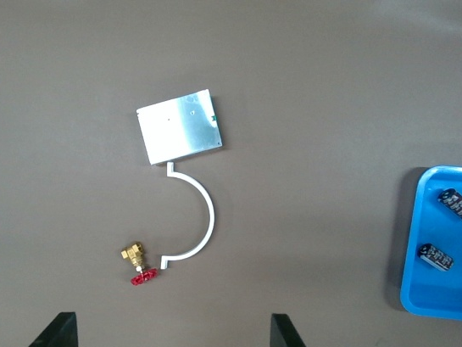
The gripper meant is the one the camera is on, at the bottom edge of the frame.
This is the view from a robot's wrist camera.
- finger alignment to the white curved strip near 171,173: 31 mm left, 85 mm up
- remaining stroke from the fingertips to the white curved strip near 171,173: 438 mm
